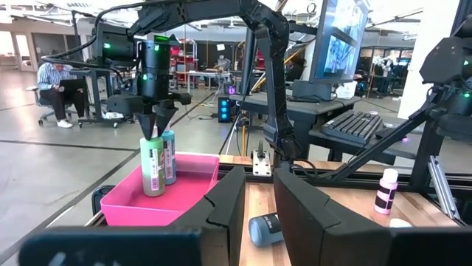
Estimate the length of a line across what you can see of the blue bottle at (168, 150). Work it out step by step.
True size ≈ 14.0 cm
Edge pixels: (167, 129), (170, 184)
Apparent size = √((170 − 167)² + (184 − 129)²) = 55 px
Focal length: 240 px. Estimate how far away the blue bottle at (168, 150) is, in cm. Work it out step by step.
Distance = focal length × true size / apparent size = 240 × 14.0 / 55 = 61.1 cm
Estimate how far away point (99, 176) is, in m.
2.295
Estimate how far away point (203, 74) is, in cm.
517.4
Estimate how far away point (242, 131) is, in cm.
132.7
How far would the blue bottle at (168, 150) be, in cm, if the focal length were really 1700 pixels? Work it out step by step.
Distance = focal length × true size / apparent size = 1700 × 14.0 / 55 = 432.7 cm
